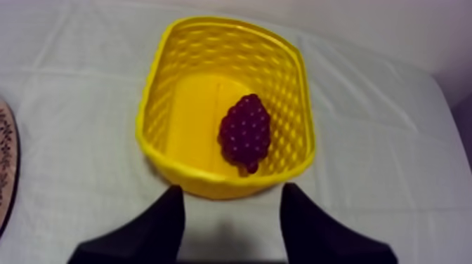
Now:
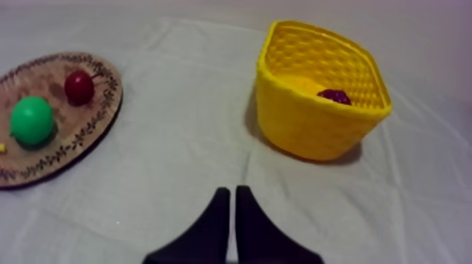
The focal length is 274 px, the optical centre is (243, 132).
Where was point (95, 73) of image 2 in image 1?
out of view
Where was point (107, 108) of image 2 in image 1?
[7, 169]
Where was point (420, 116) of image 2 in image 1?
[362, 102]
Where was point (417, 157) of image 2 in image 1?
[352, 163]
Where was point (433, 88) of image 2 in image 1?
[382, 54]
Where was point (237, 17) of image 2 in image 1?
out of view
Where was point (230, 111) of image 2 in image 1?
[129, 145]
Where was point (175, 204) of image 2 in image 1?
out of view
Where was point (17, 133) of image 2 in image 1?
out of view
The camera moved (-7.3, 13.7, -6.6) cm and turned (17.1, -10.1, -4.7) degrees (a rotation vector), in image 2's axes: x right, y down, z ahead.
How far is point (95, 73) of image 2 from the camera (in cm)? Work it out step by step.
Same point in image 1: out of view, so can't triangulate
Estimated depth ≈ 39.7 cm
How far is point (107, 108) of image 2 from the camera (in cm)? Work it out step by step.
Same point in image 1: (7, 169)
Lens distortion: too large to triangulate
Estimated depth ≈ 34.4 cm
